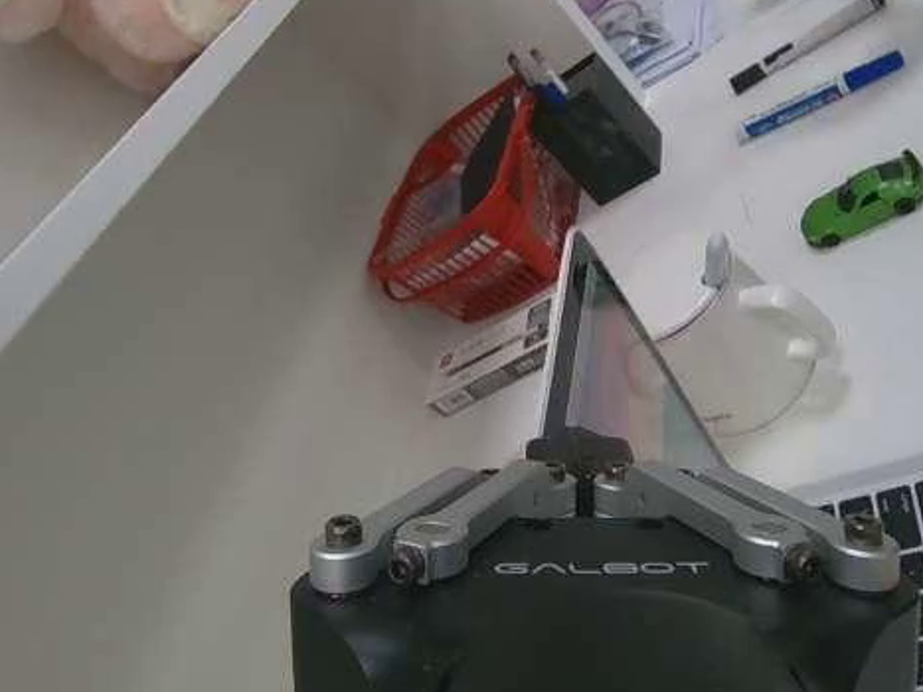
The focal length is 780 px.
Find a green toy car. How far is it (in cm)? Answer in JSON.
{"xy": [886, 190], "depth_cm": 48.1}
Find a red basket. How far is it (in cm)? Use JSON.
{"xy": [483, 265], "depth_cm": 68.8}
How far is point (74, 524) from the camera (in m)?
0.47
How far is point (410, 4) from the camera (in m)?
0.79
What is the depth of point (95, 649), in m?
0.45
